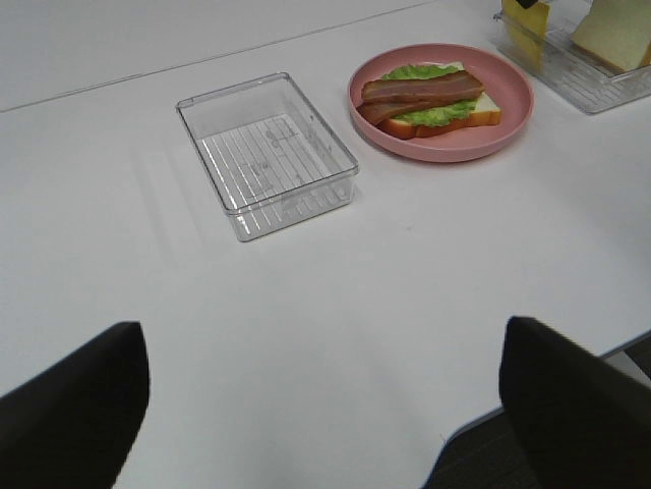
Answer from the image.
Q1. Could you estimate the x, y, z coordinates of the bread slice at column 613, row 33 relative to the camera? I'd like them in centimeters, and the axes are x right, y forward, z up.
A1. [36.0, 62.7, 23.3]

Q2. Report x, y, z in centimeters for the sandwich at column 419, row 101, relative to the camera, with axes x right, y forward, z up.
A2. [10.7, 56.0, 13.4]

